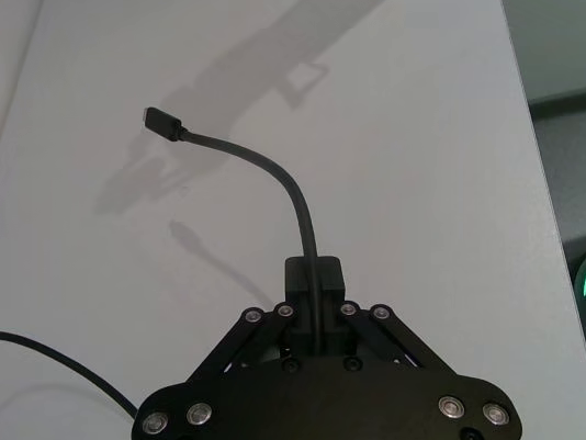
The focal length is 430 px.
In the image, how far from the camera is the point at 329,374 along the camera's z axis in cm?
11.1

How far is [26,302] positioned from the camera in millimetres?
341

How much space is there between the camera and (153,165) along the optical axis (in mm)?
362

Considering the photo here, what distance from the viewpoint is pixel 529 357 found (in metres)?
0.21

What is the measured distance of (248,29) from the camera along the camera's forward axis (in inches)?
16.64

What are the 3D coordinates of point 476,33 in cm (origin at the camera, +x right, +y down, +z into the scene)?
(14.2, -14.4, 33.1)

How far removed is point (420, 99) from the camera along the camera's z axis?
314mm

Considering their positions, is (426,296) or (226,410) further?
(426,296)

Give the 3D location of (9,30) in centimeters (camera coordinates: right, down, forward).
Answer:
(-37.6, -25.2, 57.3)

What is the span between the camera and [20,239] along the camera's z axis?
0.38 m

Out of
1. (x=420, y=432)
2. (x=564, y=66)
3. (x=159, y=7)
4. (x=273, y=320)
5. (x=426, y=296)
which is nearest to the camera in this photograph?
(x=420, y=432)

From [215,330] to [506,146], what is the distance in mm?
218

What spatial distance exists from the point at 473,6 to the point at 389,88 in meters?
0.11

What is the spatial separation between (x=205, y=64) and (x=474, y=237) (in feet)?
0.97

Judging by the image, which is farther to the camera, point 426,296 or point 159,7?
point 159,7

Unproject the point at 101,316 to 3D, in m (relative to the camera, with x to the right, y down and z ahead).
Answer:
(-0.135, 0.068, 0.303)

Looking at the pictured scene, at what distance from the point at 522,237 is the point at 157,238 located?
0.797 feet

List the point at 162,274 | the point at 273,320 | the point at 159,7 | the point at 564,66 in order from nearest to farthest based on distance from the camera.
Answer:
the point at 273,320, the point at 162,274, the point at 159,7, the point at 564,66

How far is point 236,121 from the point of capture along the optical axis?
357 mm

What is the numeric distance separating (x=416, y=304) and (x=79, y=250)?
0.26 metres

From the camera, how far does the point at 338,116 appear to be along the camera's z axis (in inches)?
12.88

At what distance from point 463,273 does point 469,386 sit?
14.2 centimetres

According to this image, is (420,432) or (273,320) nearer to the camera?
(420,432)
